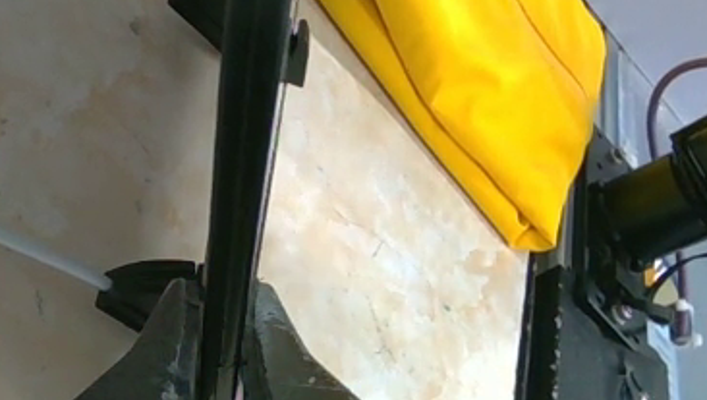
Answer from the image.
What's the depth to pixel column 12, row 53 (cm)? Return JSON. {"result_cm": 28.3}
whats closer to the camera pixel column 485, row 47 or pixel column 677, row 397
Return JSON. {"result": "pixel column 485, row 47"}
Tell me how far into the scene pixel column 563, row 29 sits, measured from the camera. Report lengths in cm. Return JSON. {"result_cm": 62.7}
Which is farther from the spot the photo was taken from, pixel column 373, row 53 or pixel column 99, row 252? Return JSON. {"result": "pixel column 373, row 53"}
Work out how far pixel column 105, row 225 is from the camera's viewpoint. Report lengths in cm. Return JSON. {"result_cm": 28.4}
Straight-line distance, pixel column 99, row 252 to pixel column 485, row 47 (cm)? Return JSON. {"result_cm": 29.3}
